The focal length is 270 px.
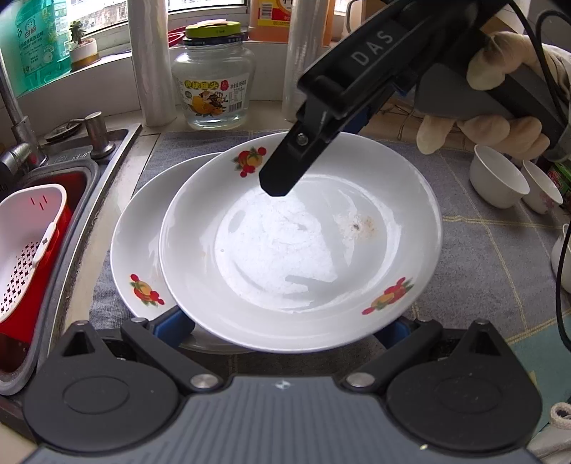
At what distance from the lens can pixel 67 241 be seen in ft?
0.682

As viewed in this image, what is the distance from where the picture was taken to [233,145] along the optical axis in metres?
0.307

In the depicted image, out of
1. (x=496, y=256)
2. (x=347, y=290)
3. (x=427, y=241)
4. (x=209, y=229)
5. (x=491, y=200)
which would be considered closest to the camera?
(x=427, y=241)

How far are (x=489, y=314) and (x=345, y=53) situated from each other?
259 mm

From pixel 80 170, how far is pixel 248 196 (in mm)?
281

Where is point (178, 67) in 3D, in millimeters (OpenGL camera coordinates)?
(-132, 221, -268)

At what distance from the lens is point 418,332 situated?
0.082 metres

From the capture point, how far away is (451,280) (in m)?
0.217

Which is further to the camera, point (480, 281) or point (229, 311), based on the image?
point (480, 281)

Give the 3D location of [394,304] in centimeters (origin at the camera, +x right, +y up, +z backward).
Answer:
(4.9, -2.9, -10.8)

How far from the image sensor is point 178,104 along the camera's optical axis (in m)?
0.372

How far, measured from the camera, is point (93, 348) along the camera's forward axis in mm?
66

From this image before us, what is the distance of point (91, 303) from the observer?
0.169 metres

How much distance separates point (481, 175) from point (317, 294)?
30.6cm

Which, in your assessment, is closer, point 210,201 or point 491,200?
point 210,201

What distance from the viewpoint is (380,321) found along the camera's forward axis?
0.333 feet

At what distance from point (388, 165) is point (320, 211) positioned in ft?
0.195

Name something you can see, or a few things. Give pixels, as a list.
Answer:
- glass jar (214, 79)
- white colander (25, 243)
